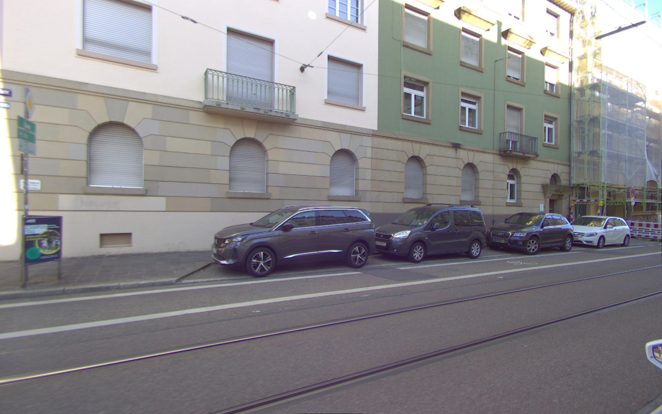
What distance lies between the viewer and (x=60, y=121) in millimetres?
9209

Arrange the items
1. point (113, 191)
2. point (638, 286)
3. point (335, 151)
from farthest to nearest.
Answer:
point (335, 151) > point (113, 191) > point (638, 286)

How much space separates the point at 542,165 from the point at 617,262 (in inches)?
492

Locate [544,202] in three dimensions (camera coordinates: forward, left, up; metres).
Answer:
(21.43, -13.31, 0.44)

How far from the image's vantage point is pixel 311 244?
8884 mm

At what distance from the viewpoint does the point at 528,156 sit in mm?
20357

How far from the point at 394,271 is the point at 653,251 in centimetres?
1228

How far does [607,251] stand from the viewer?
13.5 meters

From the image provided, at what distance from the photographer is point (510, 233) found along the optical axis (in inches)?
534

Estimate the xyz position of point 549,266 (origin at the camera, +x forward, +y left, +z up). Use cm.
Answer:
(941, -598, -151)

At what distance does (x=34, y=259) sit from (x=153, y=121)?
5.24 metres

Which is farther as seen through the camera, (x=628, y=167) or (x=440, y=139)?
(x=628, y=167)

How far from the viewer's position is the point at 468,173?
1821cm

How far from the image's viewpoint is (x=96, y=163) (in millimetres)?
9895

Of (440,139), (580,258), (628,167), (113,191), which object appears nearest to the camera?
(113,191)

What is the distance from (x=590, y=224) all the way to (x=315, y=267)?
1563cm

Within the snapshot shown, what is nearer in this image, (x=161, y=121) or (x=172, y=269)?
(x=172, y=269)

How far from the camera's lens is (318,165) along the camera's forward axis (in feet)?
43.5

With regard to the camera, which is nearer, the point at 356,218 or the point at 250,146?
the point at 356,218

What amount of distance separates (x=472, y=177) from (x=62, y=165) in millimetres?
17505

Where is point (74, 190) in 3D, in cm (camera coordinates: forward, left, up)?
(943, 718, 49)

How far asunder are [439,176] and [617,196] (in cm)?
2015

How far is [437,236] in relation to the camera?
36.7 ft
